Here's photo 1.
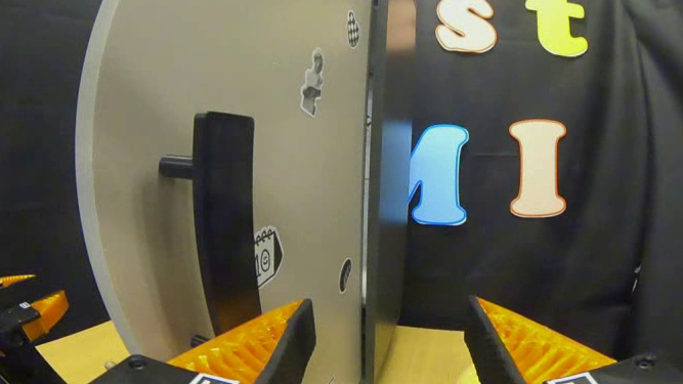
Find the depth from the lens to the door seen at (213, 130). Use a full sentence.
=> The distance between the lens and the door seen at (213, 130) is 13.1 centimeters.
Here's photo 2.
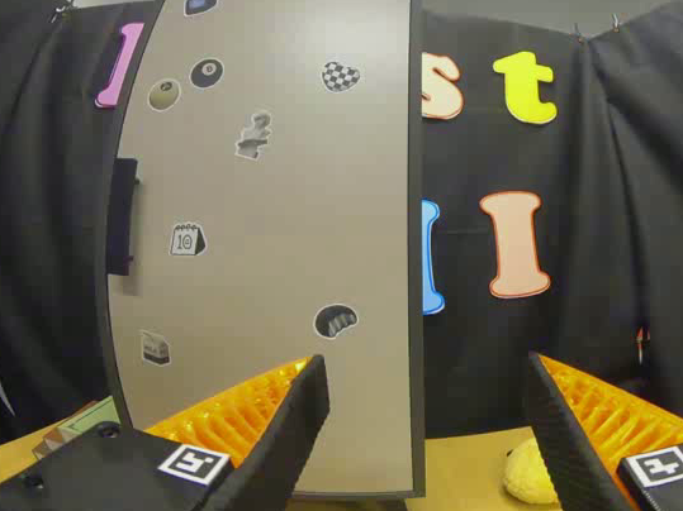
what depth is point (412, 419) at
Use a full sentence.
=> From the lens, point (412, 419) is about 43.0 centimeters away.
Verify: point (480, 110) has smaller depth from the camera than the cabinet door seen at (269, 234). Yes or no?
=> No
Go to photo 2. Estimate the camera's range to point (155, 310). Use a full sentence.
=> The depth of point (155, 310) is 43.2 centimeters.
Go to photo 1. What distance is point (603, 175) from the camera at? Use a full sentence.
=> The depth of point (603, 175) is 67.4 centimeters.
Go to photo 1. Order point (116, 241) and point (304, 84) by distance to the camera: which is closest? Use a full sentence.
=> Out of point (116, 241) and point (304, 84), closest to the camera is point (116, 241).
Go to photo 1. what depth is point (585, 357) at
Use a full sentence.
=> Seen from the camera, point (585, 357) lies at a depth of 7.3 centimeters.
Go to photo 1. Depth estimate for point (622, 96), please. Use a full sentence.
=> Point (622, 96) sits 62.5 centimeters from the camera.
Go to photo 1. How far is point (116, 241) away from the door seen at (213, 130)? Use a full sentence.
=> The actual distance between point (116, 241) and the door seen at (213, 130) is close to 7.3 centimeters.
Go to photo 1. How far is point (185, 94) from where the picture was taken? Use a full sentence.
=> The distance from the camera to point (185, 94) is 14.8 centimeters.
